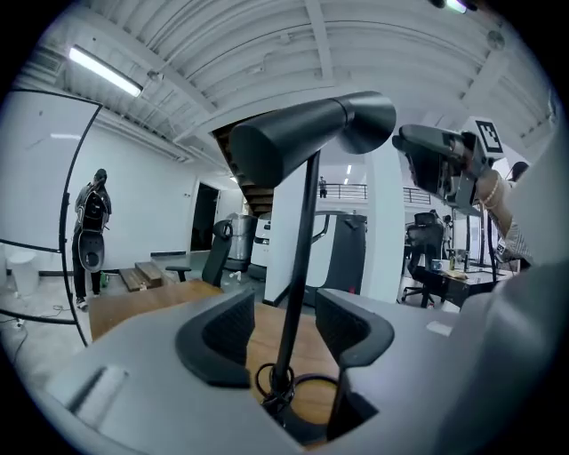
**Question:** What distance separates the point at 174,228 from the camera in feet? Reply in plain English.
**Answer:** I'd estimate 9.1 ft.

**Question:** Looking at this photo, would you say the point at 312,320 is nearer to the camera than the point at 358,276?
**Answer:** Yes

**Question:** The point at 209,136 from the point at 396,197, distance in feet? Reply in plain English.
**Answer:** Around 9.4 ft, point to point.

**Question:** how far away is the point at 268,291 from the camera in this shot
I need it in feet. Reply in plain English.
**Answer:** It's about 4.0 ft away.

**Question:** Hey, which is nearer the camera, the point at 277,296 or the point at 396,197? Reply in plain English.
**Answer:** It looks like the point at 396,197 is nearer.

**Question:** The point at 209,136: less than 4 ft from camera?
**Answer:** No

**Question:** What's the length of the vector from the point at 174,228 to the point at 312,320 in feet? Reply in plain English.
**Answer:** Estimated: 11.9 ft.

